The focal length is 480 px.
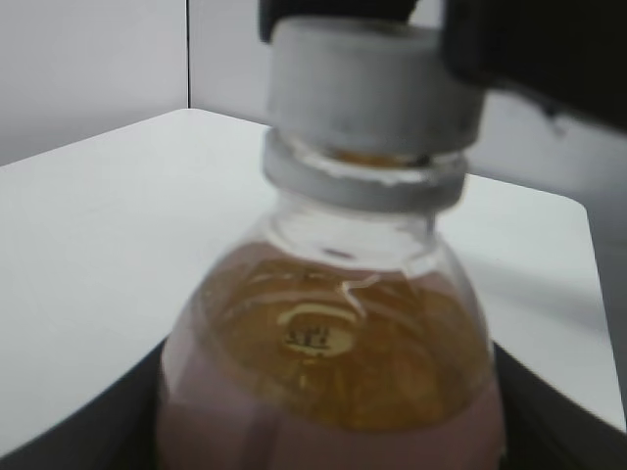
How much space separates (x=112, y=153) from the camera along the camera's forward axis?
559mm

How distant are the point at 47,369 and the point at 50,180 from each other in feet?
0.87

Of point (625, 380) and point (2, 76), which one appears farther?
point (2, 76)

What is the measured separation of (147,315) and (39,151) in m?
0.40

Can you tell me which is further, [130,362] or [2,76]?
[2,76]

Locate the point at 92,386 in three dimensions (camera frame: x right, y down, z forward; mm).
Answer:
(-123, 93, 271)

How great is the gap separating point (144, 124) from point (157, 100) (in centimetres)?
9.9

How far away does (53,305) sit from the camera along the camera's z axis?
32.5 centimetres

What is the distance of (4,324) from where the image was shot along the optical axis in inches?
11.99

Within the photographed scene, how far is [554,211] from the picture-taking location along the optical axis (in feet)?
1.78

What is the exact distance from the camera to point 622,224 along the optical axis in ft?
1.92

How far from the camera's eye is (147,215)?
444mm

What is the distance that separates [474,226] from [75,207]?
0.38m

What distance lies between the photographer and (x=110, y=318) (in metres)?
0.32

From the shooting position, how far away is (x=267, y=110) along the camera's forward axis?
2.378ft

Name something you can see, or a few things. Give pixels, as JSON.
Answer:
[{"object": "bottle", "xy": [329, 372]}]

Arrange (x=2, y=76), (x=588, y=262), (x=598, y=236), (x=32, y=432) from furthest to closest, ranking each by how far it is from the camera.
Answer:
(x=598, y=236) → (x=2, y=76) → (x=588, y=262) → (x=32, y=432)

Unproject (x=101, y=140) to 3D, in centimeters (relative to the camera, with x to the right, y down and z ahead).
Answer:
(-25.8, -9.5, 59.0)
